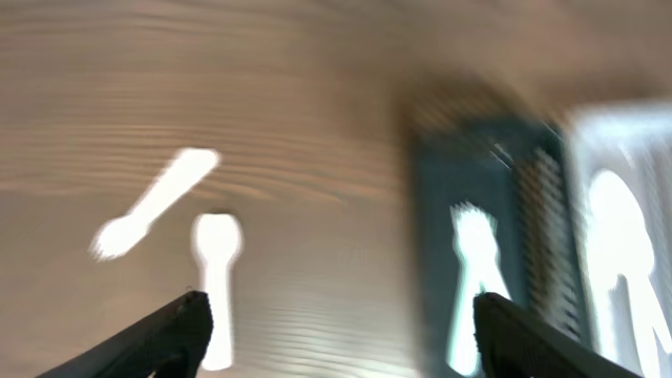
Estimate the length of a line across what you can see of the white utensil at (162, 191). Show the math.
Physical size ≈ 17.5 cm
Endpoints: (96, 257), (207, 149)
Apparent size = √((207 − 96)² + (257 − 149)²) = 155 px
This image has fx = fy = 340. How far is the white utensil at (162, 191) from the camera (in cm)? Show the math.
Distance = focal length × physical size / apparent size = 340 × 17.5 / 155 = 38.4 cm
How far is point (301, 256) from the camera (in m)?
0.365
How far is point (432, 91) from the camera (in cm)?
37.4
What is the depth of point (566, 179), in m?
0.354
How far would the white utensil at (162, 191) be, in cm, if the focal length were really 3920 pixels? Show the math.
Distance = focal length × physical size / apparent size = 3920 × 17.5 / 155 = 442.6 cm
